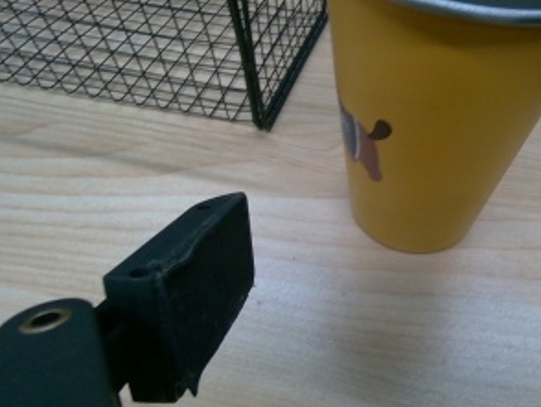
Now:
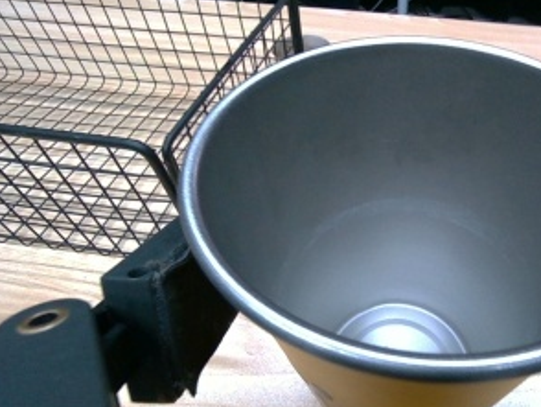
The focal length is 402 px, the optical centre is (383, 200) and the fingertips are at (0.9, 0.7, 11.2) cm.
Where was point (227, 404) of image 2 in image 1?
[276, 214]
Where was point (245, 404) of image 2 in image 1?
[291, 214]
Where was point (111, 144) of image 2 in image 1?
out of view
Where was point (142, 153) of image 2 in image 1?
out of view
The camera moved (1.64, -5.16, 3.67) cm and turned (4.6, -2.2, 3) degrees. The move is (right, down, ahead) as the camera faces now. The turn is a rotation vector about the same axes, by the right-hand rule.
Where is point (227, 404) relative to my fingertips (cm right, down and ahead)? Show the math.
In image 1: (276, 214)
Lens distortion: small
With the camera's turn undone = (276, 214) rotated by (-4.6, 2.2, -3) degrees = (293, 251)
Disparity in y = 251 - 404 = -153 px
Pixels from centre = 251 - 200 = 51 px
Depth = (focal length × move down - pixels from centre × move ahead) / disparity = (402 × (-5.16) - 51 × 3.67) / (-153) = (-2074.32 - 187.17) / (-153) = -2261.49 / (-153) = 14.8 cm
Right of the camera = (x - centre x) × depth / focal length = (227 - 383) × 14.8 / 402 = -5.7 cm
Down from the camera = (y - centre y) × depth / focal length = (404 - 200) × 14.8 / 402 = 7.5 cm
Offset = (right, down, depth) - fingertips = (-5.7, 7.5, 14.8) - (0.9, 0.7, 11.2) = (-6.6, 6.8, 3.6) cm
Between the fingers? no
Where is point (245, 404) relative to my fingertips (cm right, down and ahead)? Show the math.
In image 1: (291, 214)
Lens distortion: small
With the camera's turn undone = (291, 214) rotated by (-4.6, 2.2, -3) degrees = (308, 251)
Disparity in y = 251 - 404 = -153 px
Pixels from centre = 251 - 200 = 51 px
Depth = (focal length × move down - pixels from centre × move ahead) / disparity = (402 × (-5.16) - 51 × 3.67) / (-153) = (-2074.32 - 187.17) / (-153) = -2261.49 / (-153) = 14.8 cm
Right of the camera = (x - centre x) × depth / focal length = (245 - 383) × 14.8 / 402 = -5.1 cm
Down from the camera = (y - centre y) × depth / focal length = (404 - 200) × 14.8 / 402 = 7.5 cm
Offset = (right, down, depth) - fingertips = (-5.1, 7.5, 14.8) - (0.9, 0.7, 11.2) = (-6.0, 6.8, 3.6) cm
Between the fingers? no
